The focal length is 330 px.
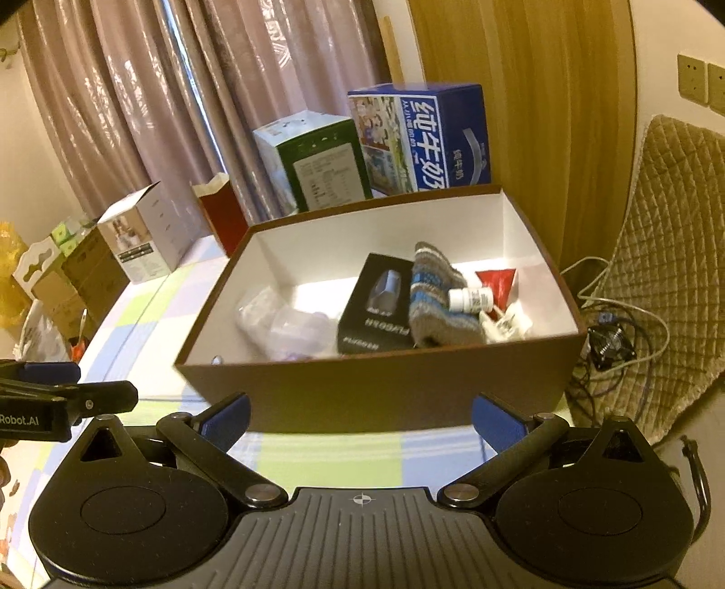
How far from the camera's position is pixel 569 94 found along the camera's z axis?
18.98 inches

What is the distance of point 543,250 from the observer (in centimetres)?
28.2

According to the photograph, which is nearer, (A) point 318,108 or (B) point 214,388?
(B) point 214,388

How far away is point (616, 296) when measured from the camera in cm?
65.3

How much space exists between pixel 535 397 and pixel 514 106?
22.02 inches

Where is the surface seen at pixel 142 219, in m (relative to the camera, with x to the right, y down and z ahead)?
(-0.444, -0.193, 0.569)

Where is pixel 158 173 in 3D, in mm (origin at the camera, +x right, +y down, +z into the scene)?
(-995, -692, 1352)

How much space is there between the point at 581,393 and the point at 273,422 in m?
0.607

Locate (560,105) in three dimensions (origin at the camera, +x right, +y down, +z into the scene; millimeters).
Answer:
(403, -420, 502)

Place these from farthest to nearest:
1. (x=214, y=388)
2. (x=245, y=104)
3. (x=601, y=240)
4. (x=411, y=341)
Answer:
(x=245, y=104), (x=601, y=240), (x=411, y=341), (x=214, y=388)

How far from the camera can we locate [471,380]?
242mm

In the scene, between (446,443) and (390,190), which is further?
(390,190)

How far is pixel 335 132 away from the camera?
450 mm

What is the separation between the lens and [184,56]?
38.86 inches

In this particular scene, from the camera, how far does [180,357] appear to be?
28.1cm

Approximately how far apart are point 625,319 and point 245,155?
1.527 metres

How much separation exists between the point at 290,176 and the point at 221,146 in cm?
111.0

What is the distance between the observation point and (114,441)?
63 millimetres

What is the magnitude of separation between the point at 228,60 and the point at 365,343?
141.1cm

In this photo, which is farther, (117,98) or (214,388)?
(117,98)

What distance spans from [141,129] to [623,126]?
1.826 metres

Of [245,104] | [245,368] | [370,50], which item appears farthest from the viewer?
[245,104]

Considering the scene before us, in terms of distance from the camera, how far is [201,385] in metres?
0.285
